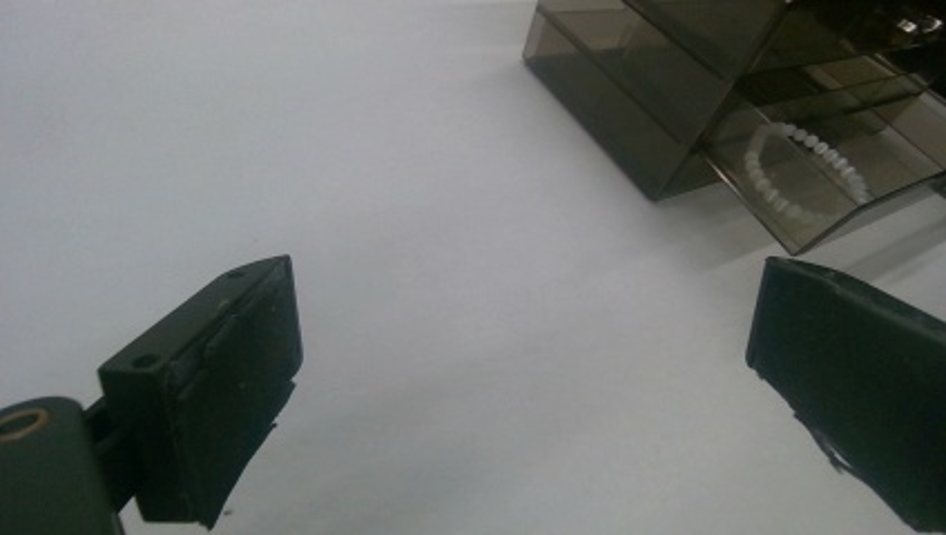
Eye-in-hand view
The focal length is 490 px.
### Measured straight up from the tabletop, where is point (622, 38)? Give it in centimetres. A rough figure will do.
6 cm.

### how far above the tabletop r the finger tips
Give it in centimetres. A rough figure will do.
7 cm.

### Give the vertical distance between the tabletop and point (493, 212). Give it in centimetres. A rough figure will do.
0 cm.

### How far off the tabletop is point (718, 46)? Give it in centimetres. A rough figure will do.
8 cm.

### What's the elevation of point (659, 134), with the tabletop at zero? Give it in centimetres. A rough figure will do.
3 cm.

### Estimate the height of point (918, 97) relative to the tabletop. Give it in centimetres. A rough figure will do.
4 cm.

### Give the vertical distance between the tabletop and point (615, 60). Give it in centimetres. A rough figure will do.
4 cm.

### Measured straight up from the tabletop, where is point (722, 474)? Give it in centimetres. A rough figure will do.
0 cm.

